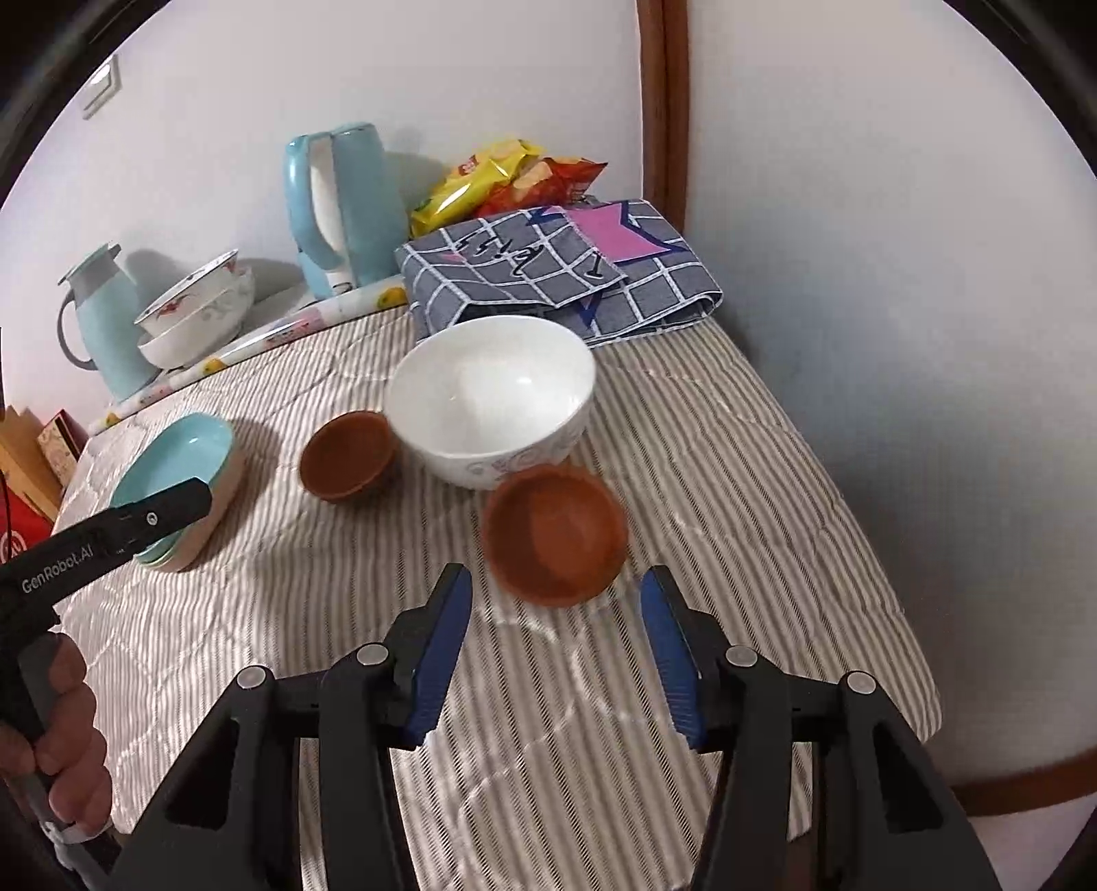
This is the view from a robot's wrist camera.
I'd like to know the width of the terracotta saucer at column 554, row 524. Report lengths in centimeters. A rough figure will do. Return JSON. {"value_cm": 7}
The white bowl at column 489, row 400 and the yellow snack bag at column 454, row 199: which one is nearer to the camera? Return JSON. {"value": "white bowl"}
